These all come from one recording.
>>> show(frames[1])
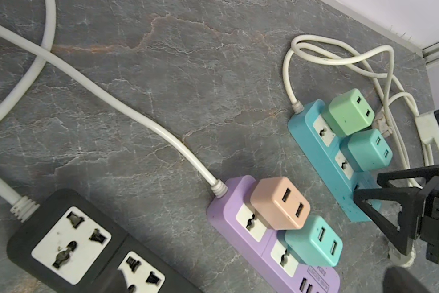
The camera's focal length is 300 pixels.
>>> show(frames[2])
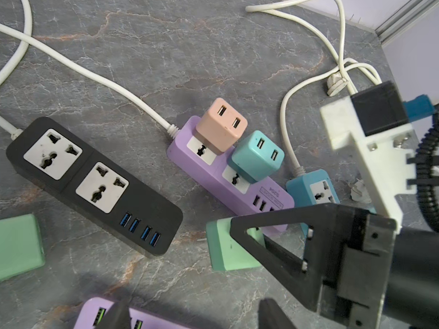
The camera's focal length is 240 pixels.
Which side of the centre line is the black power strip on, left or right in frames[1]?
Left

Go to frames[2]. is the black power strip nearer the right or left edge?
Left

